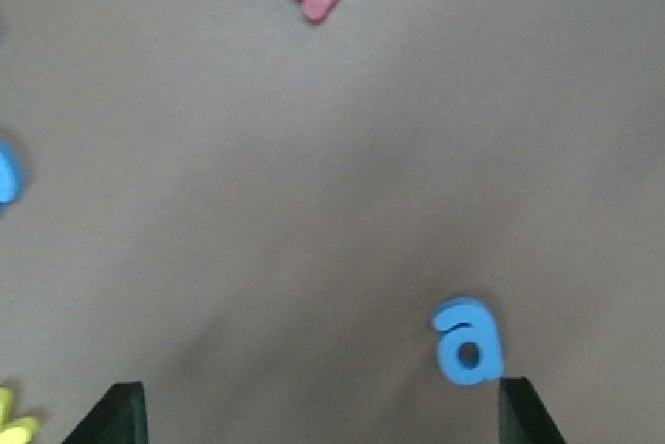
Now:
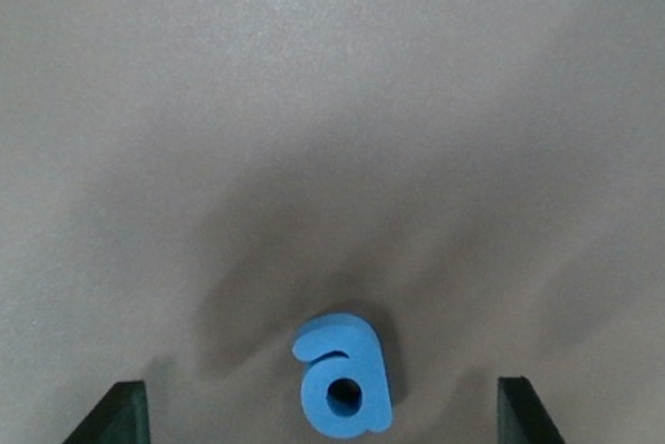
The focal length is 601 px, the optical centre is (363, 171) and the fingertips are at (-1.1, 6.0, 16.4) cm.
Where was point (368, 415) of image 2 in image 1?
[485, 368]
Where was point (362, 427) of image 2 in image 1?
[481, 377]
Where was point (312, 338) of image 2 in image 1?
[447, 314]
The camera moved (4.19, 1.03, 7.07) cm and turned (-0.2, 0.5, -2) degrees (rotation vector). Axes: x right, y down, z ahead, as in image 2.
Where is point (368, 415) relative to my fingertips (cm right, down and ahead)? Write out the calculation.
Match in image 1: (485, 368)
Lens distortion: small
Corrected for the turn = (485, 368) rotated by (0.2, -0.5, 2) degrees = (473, 369)
Parallax in x = 473 - 368 = 105 px
Pixels from centre = 473 - 363 = 110 px
Depth = (focal length · move right - pixels from centre · move ahead) / parallax = (601 · 4.19 - 110 · 7.07) / 105 = (2518.19 - 777.7) / 105 = 1740.49 / 105 = 16.6 cm
Right of the camera = (x - centre x) · depth / focal length = (368 - 363) · 16.6 / 601 = 0.1 cm
Down from the camera = (y - centre y) · depth / focal length = (415 - 171) · 16.6 / 601 = 6.7 cm
From the fingertips = (right, down, depth) - fingertips = (0.1, 6.7, 16.6) - (-1.1, 6.0, 16.4) = (1.2, 0.7, 0.2) cm
Would the fingertips close on that exact spot? yes
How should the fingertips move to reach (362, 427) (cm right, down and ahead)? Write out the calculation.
Match in image 1: (481, 377)
Lens distortion: small
Corrected for the turn = (481, 377) rotated by (0.2, -0.5, 2) degrees = (468, 378)
Parallax in x = 468 - 362 = 106 px
Pixels from centre = 468 - 363 = 105 px
Depth = (focal length · move right - pixels from centre · move ahead) / parallax = (601 · 4.19 - 105 · 7.07) / 106 = (2518.19 - 742.35) / 106 = 1775.84 / 106 = 16.8 cm
Right of the camera = (x - centre x) · depth / focal length = (362 - 363) · 16.8 / 601 = 0.0 cm
Down from the camera = (y - centre y) · depth / focal length = (427 - 171) · 16.8 / 601 = 7.2 cm
From the fingertips = (right, down, depth) - fingertips = (0.0, 7.2, 16.8) - (-1.1, 6.0, 16.4) = (1.1, 1.2, 0.4) cm
Would the fingertips close on that exact spot? maybe
